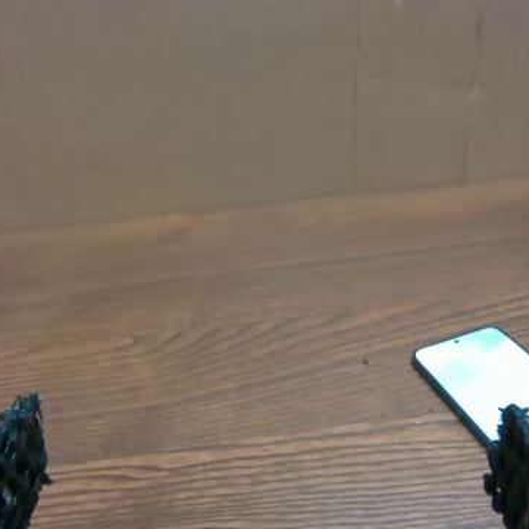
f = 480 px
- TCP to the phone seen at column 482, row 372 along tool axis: 18.8 centimetres
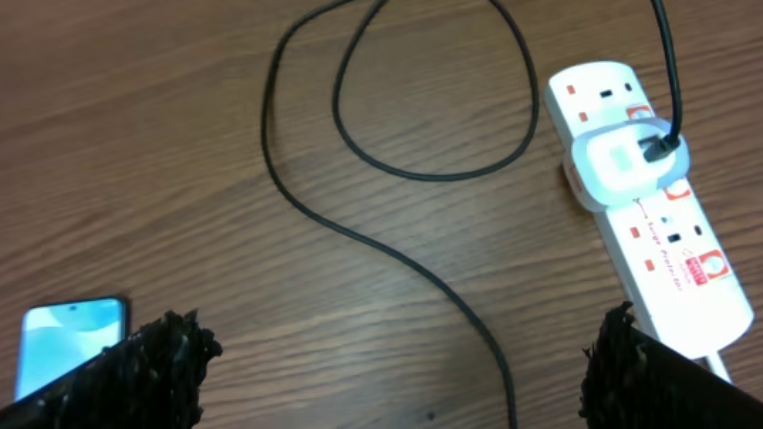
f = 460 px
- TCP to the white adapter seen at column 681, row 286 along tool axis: 16.1 centimetres
